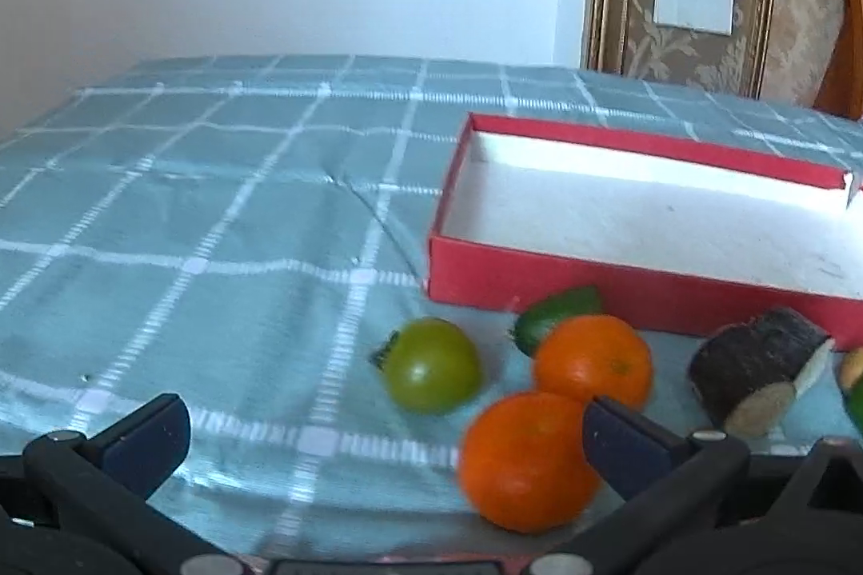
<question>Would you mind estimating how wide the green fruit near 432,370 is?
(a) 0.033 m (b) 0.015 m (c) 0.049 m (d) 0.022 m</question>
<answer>(a) 0.033 m</answer>
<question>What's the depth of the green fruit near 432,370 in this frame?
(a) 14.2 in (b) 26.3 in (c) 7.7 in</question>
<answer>(c) 7.7 in</answer>
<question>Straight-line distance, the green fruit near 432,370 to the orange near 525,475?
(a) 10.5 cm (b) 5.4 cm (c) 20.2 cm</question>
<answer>(b) 5.4 cm</answer>
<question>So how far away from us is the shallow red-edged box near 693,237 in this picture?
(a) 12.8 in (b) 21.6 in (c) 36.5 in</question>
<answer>(a) 12.8 in</answer>
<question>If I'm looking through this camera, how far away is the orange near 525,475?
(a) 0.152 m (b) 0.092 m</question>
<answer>(a) 0.152 m</answer>
